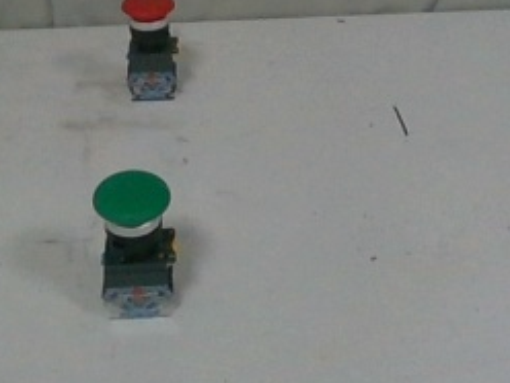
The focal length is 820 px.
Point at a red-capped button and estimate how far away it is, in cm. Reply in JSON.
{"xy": [149, 5], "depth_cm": 58.3}
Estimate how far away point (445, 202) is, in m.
0.51
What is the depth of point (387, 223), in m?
0.49
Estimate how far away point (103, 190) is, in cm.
40.9
